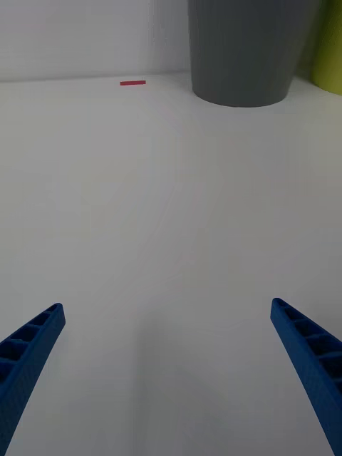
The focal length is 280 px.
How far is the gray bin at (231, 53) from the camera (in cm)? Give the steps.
Physical size: about 15.3 cm
Opposite edges: (190, 53), (300, 53)
Apparent size = 300 - 190 = 110 px
Distance from the camera = focal length * physical size / apparent size = 280 * 15.3 / 110 = 38.9 cm
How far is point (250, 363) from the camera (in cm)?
16.3
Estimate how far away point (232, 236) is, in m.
0.233
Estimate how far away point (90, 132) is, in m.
0.365
